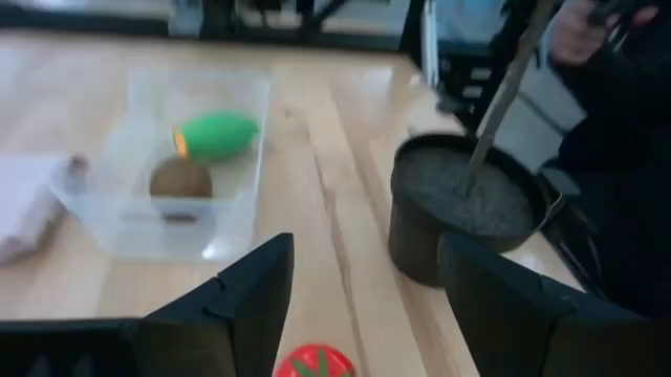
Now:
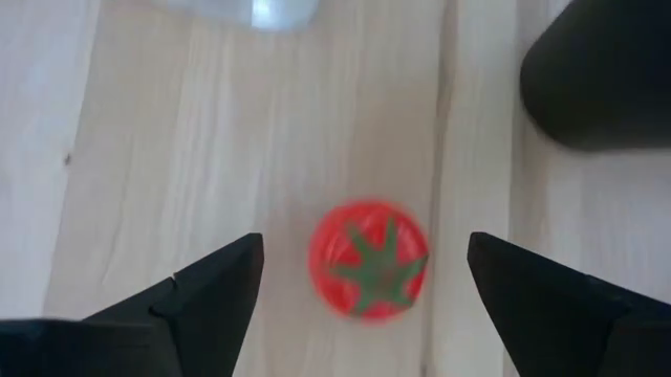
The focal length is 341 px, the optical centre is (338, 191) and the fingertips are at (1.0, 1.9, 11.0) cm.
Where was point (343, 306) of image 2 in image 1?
out of view
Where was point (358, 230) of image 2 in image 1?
[301, 364]
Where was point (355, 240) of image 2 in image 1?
[300, 371]
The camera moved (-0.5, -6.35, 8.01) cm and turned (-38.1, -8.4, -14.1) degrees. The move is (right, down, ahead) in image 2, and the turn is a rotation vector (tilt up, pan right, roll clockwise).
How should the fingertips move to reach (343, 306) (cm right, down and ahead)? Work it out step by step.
Match in image 1: out of view, so can't triangulate
Depth by eye ≈ 13.4 cm
Right of the camera = (x - centre x) × depth / focal length = (343 - 338) × 13.4 / 341 = 0.2 cm
Down from the camera = (y - centre y) × depth / focal length = (306 - 191) × 13.4 / 341 = 4.5 cm
From the fingertips = (right, down, depth) - fingertips = (0.2, 4.5, 13.4) - (1.0, 1.9, 11.0) = (-0.8, 2.6, 2.4) cm
Is that point where the fingertips would close? no
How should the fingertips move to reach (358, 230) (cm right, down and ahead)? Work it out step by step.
Match in image 1: (301, 364)
Lens distortion: small
Corrected for the turn = (301, 364) rotated by (38.1, 8.4, 14.1) degrees = (343, 118)
Shift in y = 118 - 230 = -112 px
Pixels from centre = 118 - 191 = -73 px
Depth = (focal length × move down - pixels from centre × move ahead) / shift = (341 × (-6.35) - (-73) × 8.01) / (-112) = (-2165.35 - (-584.73)) / (-112) = -1580.62 / (-112) = 14.1 cm
Right of the camera = (x - centre x) × depth / focal length = (358 - 338) × 14.1 / 341 = 0.8 cm
Down from the camera = (y - centre y) × depth / focal length = (230 - 191) × 14.1 / 341 = 1.6 cm
From the fingertips = (right, down, depth) - fingertips = (0.8, 1.6, 14.1) - (1.0, 1.9, 11.0) = (-0.2, -0.3, 3.1) cm
Is that point where the fingertips would close? no
